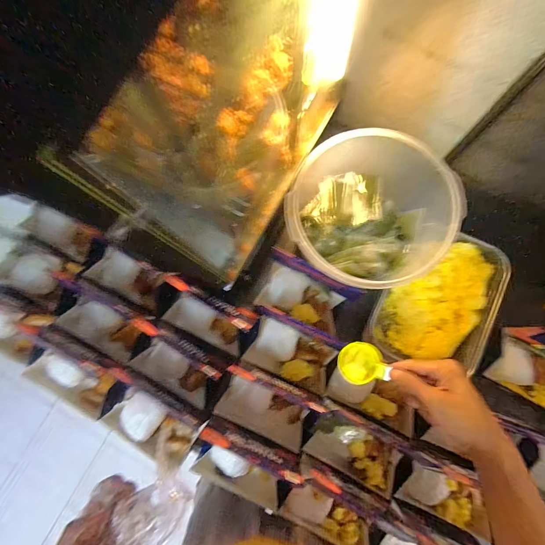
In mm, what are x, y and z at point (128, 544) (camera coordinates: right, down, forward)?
(-135, 255, 267)

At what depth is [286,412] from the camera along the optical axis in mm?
584

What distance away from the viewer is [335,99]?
1.805 ft

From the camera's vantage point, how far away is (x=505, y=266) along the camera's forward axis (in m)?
0.575

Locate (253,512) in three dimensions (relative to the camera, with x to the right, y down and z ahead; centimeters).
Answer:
(-3.5, 44.6, 52.9)

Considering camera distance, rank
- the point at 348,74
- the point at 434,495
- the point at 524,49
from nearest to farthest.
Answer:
the point at 524,49, the point at 434,495, the point at 348,74

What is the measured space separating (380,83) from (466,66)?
0.143m

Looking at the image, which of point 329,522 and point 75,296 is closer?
point 329,522

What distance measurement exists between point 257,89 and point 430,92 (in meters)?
0.385

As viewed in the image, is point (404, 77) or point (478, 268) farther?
point (478, 268)

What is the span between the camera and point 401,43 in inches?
19.26

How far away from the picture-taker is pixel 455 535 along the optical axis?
19.35 inches

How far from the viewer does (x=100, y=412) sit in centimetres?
56.1

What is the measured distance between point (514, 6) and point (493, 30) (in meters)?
0.032

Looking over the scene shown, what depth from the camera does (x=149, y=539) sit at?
0.892 feet

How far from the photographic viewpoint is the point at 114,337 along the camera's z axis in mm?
599

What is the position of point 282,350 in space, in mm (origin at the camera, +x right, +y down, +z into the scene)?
(21, 156, 574)

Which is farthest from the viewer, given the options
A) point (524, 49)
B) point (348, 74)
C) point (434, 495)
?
point (348, 74)

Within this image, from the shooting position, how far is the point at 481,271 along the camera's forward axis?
1.918ft

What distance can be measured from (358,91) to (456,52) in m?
0.181

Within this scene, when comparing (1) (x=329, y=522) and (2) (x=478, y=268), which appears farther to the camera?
(2) (x=478, y=268)

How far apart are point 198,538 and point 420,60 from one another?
0.911 metres

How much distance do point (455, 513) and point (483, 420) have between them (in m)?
0.372
